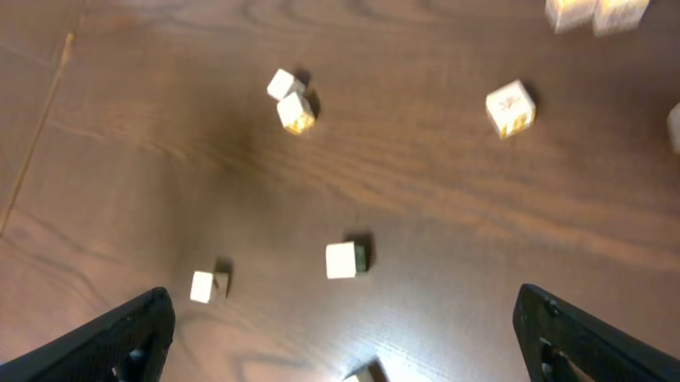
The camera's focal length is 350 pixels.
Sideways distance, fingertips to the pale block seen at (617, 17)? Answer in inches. Estimate: 9.0 inches to the right.
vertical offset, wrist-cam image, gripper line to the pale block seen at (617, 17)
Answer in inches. Roughly 3.3 inches up.
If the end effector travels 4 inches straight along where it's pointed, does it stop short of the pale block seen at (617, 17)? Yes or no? Yes
